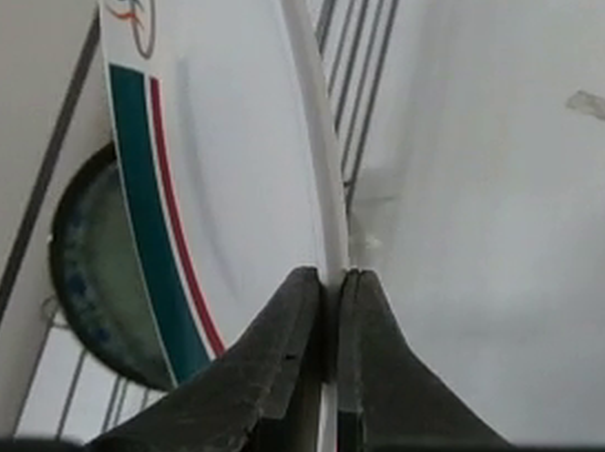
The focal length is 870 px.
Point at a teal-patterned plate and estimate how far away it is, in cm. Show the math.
Position in the image: (98, 275)
Endpoints: (73, 176), (122, 378)
Span in pixels = sqrt((122 - 73)^2 + (378 - 176)^2) = 208 px
Physical span: about 10.9 cm
Depth = focal length * physical span / span in pixels = 870 * 10.9 / 208 = 45.6 cm
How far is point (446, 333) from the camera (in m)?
0.421
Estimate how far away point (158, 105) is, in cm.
25.9
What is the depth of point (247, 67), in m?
0.208
